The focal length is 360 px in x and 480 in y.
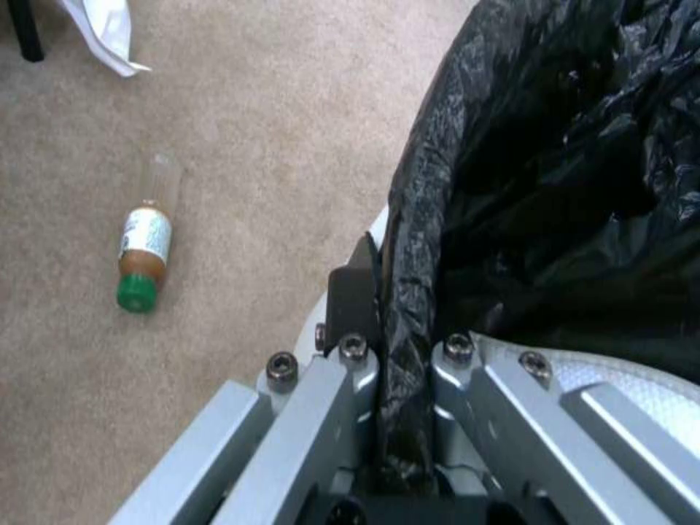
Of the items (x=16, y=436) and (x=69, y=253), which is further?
(x=69, y=253)

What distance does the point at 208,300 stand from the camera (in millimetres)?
465

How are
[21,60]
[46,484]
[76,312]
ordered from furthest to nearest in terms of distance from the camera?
[21,60] > [76,312] > [46,484]

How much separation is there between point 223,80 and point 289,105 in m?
0.123

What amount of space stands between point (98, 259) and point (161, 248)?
82mm

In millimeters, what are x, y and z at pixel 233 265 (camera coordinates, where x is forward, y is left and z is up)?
(499, 162, -4)

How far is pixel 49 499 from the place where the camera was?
0.328m

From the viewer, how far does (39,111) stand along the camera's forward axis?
19.12 inches

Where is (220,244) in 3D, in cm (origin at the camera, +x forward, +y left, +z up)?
(50.6, 18.3, 1.8)

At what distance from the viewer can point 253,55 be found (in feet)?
2.325

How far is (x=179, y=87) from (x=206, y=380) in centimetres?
38.9

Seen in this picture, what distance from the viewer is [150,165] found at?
482mm

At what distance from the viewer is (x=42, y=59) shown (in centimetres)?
52.2

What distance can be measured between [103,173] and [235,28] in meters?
0.373

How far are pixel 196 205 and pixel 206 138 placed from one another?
106mm

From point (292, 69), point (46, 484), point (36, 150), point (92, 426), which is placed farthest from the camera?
point (292, 69)

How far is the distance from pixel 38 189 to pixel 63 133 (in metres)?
0.077

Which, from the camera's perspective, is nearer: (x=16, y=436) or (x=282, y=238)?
(x=16, y=436)

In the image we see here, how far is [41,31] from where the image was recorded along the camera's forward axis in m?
0.539

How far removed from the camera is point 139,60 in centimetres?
59.1

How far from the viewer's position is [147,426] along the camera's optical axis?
38.0 cm

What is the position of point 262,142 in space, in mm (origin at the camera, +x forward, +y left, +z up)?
(619, 151, 155)

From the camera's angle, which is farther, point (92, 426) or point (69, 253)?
point (69, 253)
